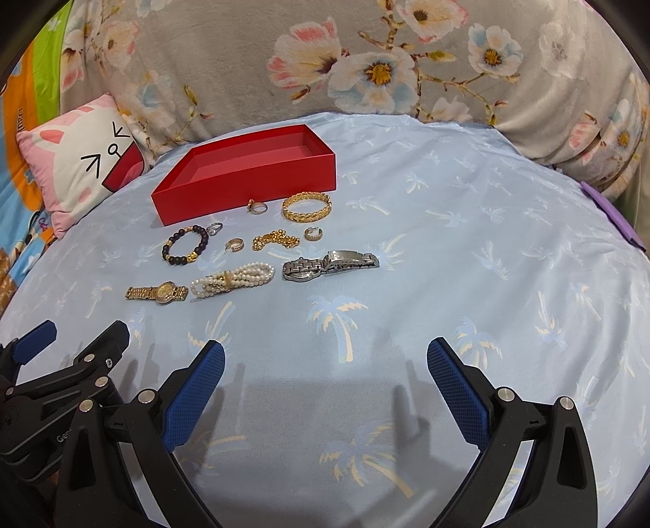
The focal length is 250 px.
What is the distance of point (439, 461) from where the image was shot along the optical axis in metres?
0.093

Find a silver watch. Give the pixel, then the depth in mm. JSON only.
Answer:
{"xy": [330, 264], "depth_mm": 196}

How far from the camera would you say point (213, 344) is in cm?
10.2

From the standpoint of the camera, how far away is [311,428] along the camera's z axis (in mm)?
115

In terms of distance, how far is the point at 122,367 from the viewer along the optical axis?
0.448ft

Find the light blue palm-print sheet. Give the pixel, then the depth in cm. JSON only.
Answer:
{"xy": [467, 244], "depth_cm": 22.1}

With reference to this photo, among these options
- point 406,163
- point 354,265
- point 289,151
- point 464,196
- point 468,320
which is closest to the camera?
point 468,320

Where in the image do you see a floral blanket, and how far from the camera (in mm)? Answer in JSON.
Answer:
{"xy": [366, 61], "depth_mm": 424}

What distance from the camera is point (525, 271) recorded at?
18.7cm

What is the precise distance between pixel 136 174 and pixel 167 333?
0.650 m

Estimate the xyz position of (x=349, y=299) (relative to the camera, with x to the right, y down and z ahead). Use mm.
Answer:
(16, 19, 181)

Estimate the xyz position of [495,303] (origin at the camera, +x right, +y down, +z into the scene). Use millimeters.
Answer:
(132, 24, 165)

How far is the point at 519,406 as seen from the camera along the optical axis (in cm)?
5.4

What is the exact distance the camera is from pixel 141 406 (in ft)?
0.181

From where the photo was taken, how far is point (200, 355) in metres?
0.092

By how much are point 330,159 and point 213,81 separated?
474 mm

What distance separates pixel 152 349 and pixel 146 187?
1.465 feet

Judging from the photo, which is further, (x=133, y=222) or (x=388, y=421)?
(x=133, y=222)

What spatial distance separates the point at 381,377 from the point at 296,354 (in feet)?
0.176
